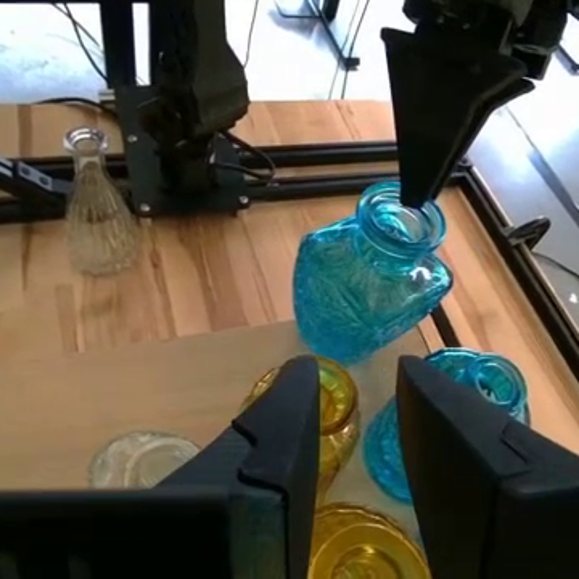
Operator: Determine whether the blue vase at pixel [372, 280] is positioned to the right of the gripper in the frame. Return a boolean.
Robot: true
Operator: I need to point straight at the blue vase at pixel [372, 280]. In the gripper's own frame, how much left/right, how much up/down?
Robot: 0.022 m right, then 0.035 m down
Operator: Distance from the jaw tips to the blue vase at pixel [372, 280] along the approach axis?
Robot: approx. 0.160 m
